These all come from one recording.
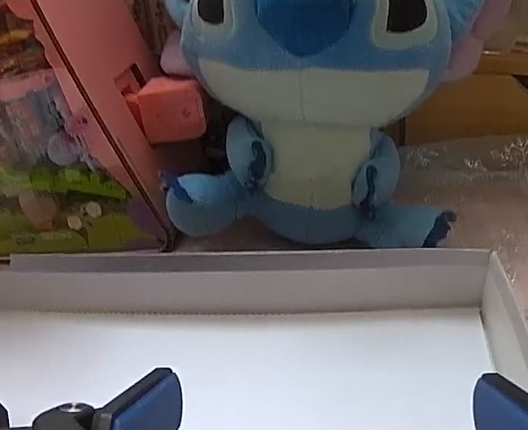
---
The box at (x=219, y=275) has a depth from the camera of 26.7 cm.
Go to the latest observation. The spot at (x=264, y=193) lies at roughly 30.4 cm from the camera.
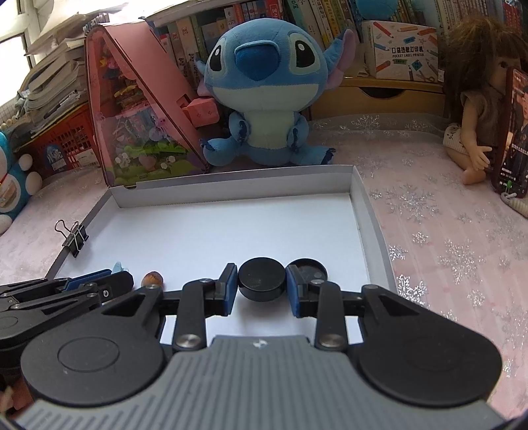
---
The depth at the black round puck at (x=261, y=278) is 14.2 cm.
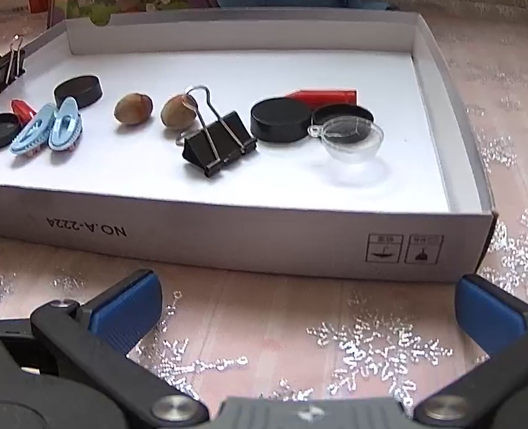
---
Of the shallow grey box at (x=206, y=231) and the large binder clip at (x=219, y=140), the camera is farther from the large binder clip.
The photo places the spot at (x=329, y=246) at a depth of 15.8 cm.
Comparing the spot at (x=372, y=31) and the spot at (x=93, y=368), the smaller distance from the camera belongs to the spot at (x=93, y=368).
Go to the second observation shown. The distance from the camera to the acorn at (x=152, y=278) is 18.1 cm.
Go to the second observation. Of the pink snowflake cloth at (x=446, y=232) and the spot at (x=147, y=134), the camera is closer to the pink snowflake cloth at (x=446, y=232).
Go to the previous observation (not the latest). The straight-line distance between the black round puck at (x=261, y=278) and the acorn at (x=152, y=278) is 9.8 cm.
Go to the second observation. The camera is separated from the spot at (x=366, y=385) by 3.9 cm.
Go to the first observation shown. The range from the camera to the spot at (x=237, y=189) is 30.9 cm.
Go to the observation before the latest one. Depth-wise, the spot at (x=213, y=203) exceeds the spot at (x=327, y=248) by 7.0 cm.
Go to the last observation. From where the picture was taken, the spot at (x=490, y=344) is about 10.6 cm away.
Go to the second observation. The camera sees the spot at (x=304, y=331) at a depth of 14.8 cm.
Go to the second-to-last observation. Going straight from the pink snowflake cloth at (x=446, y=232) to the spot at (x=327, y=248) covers 12.1 cm.
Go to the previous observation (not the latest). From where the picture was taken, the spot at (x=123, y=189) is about 27.9 cm away.
